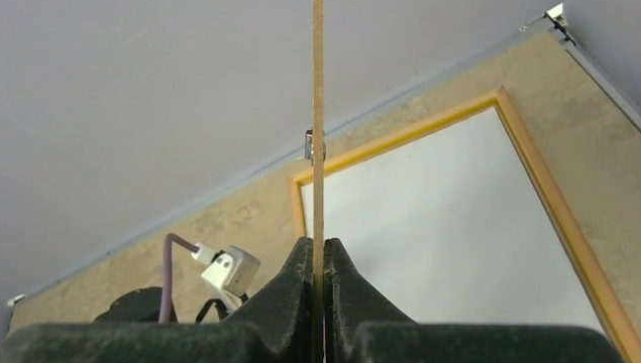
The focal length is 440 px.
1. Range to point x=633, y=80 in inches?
About 20.1 inches
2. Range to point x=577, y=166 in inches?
About 19.9 inches
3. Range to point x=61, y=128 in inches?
About 24.6 inches
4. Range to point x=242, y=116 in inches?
About 26.5 inches
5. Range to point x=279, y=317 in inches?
About 3.1 inches
